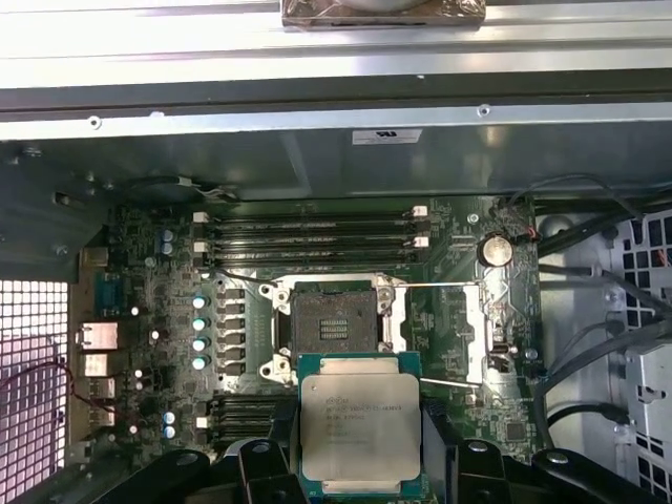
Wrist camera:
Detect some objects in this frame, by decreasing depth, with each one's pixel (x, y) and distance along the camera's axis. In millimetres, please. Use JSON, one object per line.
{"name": "black cable", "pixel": [567, 238], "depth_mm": 297}
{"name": "black cable", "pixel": [614, 328], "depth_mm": 295}
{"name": "green computer motherboard", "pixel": [213, 298], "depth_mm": 291}
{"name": "black RAM slot", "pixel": [381, 216], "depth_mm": 290}
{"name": "black RAM slot", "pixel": [355, 256], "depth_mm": 290}
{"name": "black RAM slot", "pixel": [364, 246], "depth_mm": 289}
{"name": "black RAM slot", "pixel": [382, 260], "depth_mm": 288}
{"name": "black cable", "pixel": [610, 412], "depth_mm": 284}
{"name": "black RAM slot", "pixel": [237, 399], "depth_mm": 284}
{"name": "black cable", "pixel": [626, 205], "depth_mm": 272}
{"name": "black cable", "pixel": [664, 195], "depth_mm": 272}
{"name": "black cable", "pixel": [646, 298], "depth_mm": 266}
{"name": "black cable", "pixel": [139, 183], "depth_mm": 239}
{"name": "black cable", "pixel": [662, 329], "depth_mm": 214}
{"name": "metal CPU socket", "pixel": [360, 419], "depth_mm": 151}

